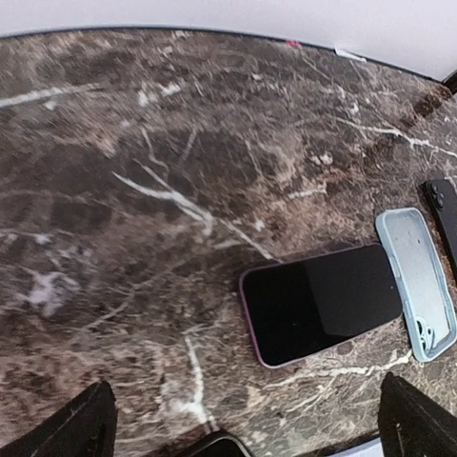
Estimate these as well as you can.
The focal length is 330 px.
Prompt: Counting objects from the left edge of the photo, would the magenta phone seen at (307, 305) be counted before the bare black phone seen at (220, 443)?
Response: no

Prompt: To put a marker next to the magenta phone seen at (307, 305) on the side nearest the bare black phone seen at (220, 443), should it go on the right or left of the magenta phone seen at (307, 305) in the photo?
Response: left

